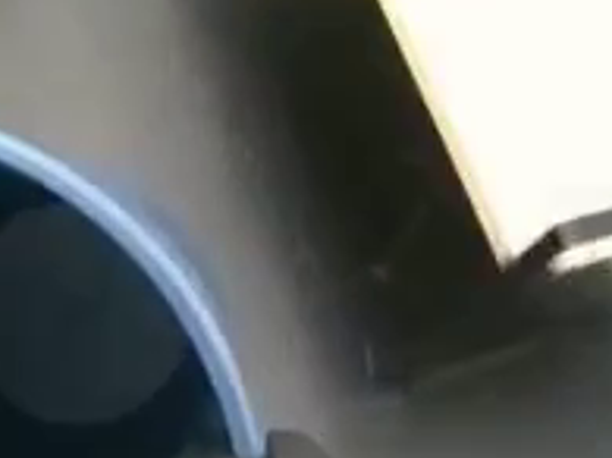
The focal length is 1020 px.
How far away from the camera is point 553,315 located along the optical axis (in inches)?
19.36

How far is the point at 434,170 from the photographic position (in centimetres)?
51.5

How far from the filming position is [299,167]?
0.505m

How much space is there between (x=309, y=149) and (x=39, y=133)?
0.436 feet

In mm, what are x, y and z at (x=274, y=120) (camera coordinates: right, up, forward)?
(-18, 53, 514)

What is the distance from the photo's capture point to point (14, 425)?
0.187 metres

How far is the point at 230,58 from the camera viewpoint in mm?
525

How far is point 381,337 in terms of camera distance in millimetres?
473

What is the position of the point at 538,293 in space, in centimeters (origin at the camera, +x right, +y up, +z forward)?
(10.6, -3.1, 49.5)

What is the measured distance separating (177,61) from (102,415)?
35.1cm

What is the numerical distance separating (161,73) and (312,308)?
0.144 metres

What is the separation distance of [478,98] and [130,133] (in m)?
0.202

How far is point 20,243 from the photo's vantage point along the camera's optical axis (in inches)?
7.59

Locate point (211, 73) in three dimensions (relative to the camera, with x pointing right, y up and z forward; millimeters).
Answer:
(-50, 78, 520)

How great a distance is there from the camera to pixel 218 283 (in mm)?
472

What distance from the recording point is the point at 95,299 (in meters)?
0.192

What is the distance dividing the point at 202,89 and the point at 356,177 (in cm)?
8.9
